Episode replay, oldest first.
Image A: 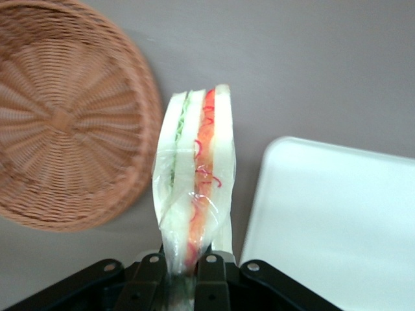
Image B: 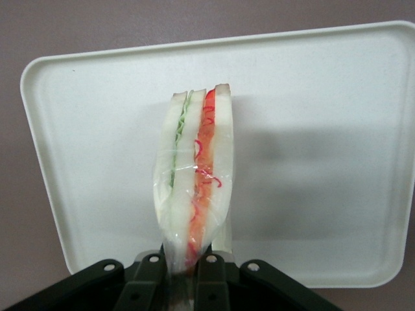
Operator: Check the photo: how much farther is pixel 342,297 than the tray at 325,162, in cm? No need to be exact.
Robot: Relative to the tray at 325,162, pixel 342,297 is further back by 4 centimeters.
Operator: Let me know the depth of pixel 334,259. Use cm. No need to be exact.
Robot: The range from the camera to pixel 334,259 is 28 centimeters.
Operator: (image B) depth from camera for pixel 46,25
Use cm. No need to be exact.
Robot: The distance from the camera to pixel 46,25 is 24 centimeters.
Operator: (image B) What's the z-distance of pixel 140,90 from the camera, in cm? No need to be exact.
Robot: The camera sees pixel 140,90 at a depth of 25 centimeters.
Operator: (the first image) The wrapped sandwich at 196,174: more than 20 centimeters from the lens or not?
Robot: No.
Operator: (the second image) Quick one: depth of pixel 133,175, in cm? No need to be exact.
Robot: The estimated depth of pixel 133,175 from the camera is 27 centimeters.
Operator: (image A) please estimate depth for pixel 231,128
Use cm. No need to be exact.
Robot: From the lens, pixel 231,128 is about 15 centimeters away.
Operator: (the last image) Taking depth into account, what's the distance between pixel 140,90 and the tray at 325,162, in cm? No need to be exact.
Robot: Taking depth into account, pixel 140,90 and the tray at 325,162 are 20 centimeters apart.
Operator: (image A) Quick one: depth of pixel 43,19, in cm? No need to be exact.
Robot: Looking through the camera, pixel 43,19 is about 30 centimeters away.
